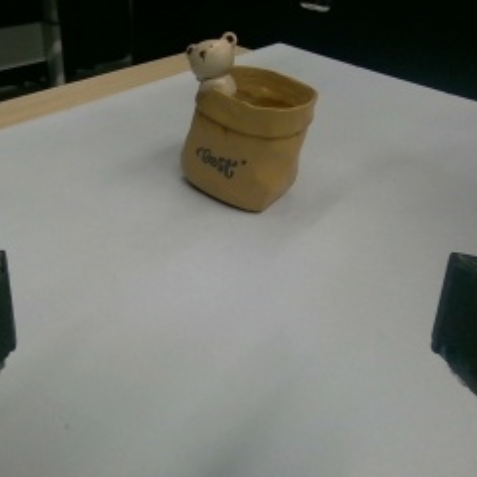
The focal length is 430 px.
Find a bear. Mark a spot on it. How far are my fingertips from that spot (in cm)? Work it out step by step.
Where the fingertips would meet: at (221, 266), depth: about 11.4 cm
Bear: at (209, 54), depth: about 26.3 cm
Forward = object depth - fingertip depth = 26.3 - 11.4 = 14.9 cm
Right of the fingertips: about 0.6 cm
Down from the fingertips: about -12.0 cm
Straight-line distance = sqrt(forward^2 + right^2 + down^2) = sqrt(14.9^2 + 0.6^2 + (-12.0)^2) = 19.1 cm
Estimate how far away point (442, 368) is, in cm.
21.9
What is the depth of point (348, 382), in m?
0.207
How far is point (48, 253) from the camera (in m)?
0.257
